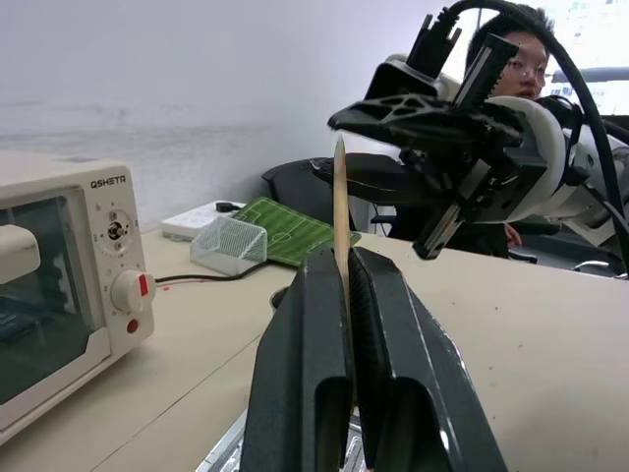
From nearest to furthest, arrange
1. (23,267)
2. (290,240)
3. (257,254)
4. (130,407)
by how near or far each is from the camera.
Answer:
(23,267) < (130,407) < (257,254) < (290,240)

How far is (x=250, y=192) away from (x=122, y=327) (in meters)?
0.623

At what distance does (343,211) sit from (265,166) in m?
0.872

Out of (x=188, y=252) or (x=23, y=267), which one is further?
(x=188, y=252)

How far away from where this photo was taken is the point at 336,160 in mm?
155

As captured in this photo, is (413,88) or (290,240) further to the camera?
(290,240)

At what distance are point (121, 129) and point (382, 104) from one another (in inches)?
24.46

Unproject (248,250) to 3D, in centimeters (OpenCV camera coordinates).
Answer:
(-9.8, 1.8, 59.1)

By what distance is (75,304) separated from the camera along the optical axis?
301 millimetres

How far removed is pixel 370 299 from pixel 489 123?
0.141 metres

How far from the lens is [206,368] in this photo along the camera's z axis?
1.237 feet

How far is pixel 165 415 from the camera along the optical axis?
31.8cm

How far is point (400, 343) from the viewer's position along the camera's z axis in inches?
2.44

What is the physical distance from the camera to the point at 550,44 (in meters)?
0.184

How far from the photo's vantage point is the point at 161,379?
1.182ft

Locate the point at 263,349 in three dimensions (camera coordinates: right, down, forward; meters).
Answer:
(-0.008, 0.019, 0.066)

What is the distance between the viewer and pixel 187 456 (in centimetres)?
28.0

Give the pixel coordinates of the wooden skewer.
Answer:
(340, 211)
